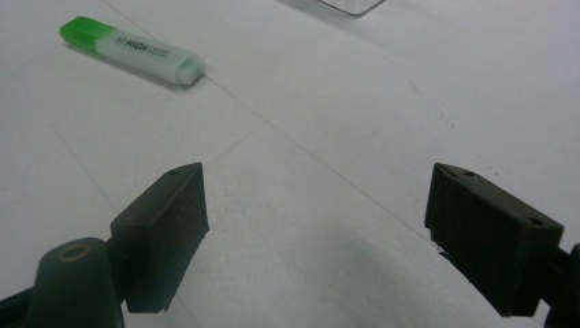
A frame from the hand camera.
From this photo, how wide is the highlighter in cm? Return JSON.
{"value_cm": 2.1}
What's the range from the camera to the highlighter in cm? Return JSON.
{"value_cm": 18.6}
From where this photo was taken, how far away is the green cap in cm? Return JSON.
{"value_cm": 21.0}
